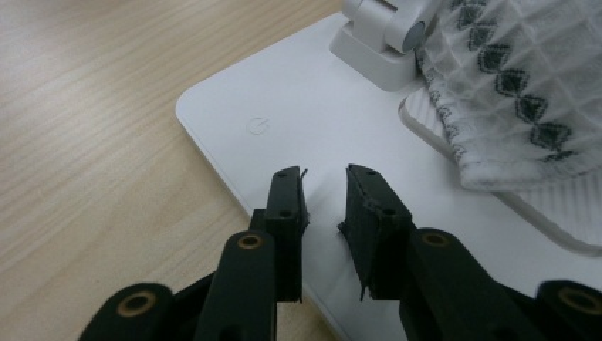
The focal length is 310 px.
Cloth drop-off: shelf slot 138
Question: What's the depth to the faint embossed power symbol located at (257,127)?
Answer: 13.8 cm.

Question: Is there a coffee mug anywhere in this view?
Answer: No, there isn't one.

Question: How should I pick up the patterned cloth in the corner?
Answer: Pinch a loose fold of the fabric gently and lift it slowly.

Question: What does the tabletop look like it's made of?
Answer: Light wood or wood-look laminate

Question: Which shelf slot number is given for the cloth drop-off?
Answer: Slot 138

Question: Report the depth value at the spot at pixel (139,44).
Answer: 19.6 cm.

